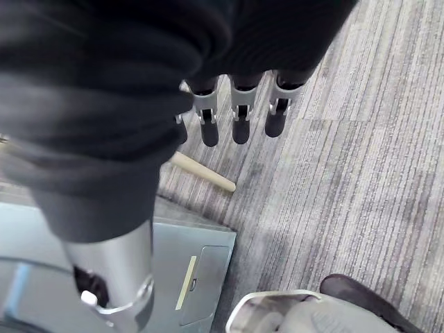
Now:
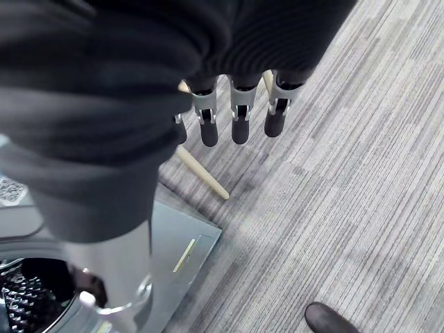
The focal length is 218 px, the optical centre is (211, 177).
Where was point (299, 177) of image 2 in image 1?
[321, 132]
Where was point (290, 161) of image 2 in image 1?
[302, 117]
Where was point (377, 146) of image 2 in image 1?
[422, 52]
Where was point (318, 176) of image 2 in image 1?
[348, 122]
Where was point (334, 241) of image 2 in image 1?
[404, 206]
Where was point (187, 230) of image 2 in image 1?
[176, 247]
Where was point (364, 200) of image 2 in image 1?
[431, 132]
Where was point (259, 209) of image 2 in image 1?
[279, 192]
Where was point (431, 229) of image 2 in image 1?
out of view
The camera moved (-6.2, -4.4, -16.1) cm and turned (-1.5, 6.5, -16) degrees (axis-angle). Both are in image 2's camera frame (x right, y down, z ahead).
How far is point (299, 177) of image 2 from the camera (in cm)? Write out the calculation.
Match in image 1: (321, 132)
Lens distortion: small
With the camera's turn undone = (321, 132) rotated by (1.5, -6.5, 16) degrees = (300, 156)
Parallax in y = 156 - 177 = -21 px
Pixels from centre = 156 - 177 = -21 px
Depth = (focal length × move down - pixels from centre × move ahead) / parallax = (218 × (-4.4) - (-21) × (-16.1)) / (-21) = (-959.2 - 338.1) / (-21) = -1297.3 / (-21) = 61.8 cm
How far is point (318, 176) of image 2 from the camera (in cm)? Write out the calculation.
Match in image 1: (348, 122)
Lens distortion: small
With the camera's turn undone = (348, 122) rotated by (1.5, -6.5, 16) degrees = (326, 154)
Parallax in y = 154 - 176 = -22 px
Pixels from centre = 154 - 177 = -23 px
Depth = (focal length × move down - pixels from centre × move ahead) / parallax = (218 × (-4.4) - (-23) × (-16.1)) / (-22) = (-959.2 - 370.3) / (-22) = -1329.5 / (-22) = 60.4 cm
